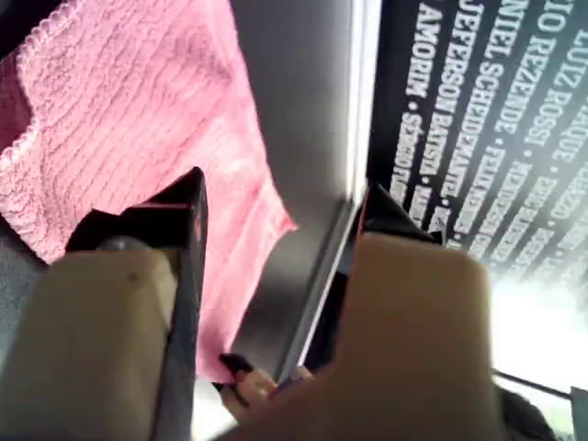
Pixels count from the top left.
[INFO] pixel column 302, row 339 z distance from camera: 73.0 cm
